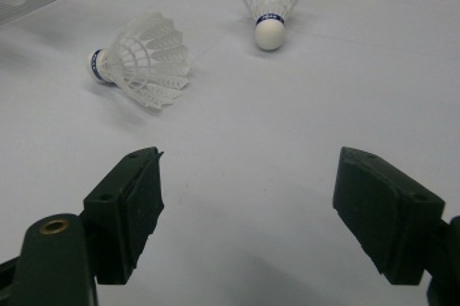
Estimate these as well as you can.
Can you estimate how wide the white plastic shuttlecock at (151, 51) actually is? No need to be exact.
about 6 centimetres
what depth is the white plastic shuttlecock at (151, 51) at
No need to be exact.
about 20 centimetres
